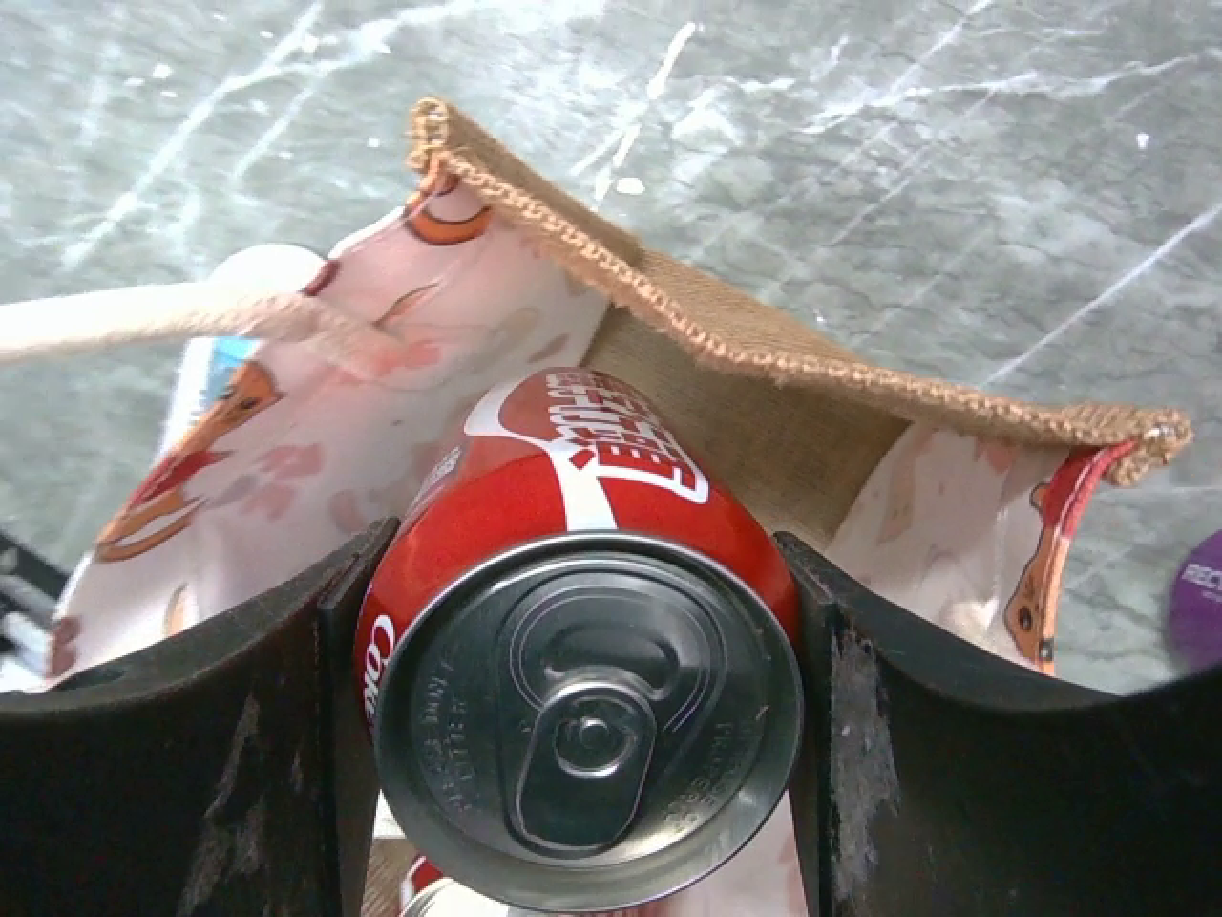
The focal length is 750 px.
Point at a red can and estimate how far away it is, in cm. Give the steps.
Location: (579, 682)
Opposite edges: (397, 816), (740, 506)
Size in the image = √((740 - 397)² + (816 - 506)²) = 462 px
Actual size ≈ 6.4 cm
Distance from the camera = focal length × actual size / size in the image = 750 × 6.4 / 462 = 10.4 cm
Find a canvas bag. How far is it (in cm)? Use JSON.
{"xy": [358, 373], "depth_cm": 17.4}
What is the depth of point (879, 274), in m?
0.270
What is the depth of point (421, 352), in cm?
18.6
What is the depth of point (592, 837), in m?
0.099
